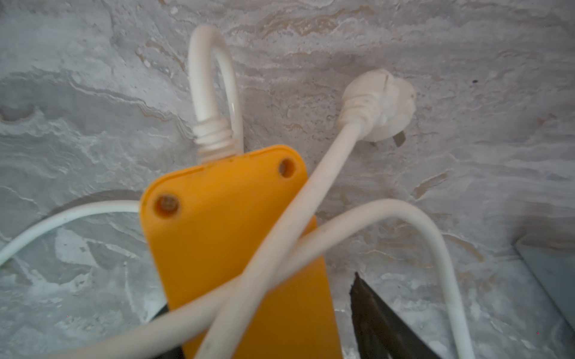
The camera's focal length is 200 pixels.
Query: how much to move the arm left or right and up or down so it lines up with the plug at 378,100
Reply in plain English.
Result: The move is 48 millimetres to the right and 76 millimetres up.
Query: How far ahead of the fingertips, along the gripper's axis, is the plug at 378,100? Reply in plain English.
Result: Something like 38 millimetres.
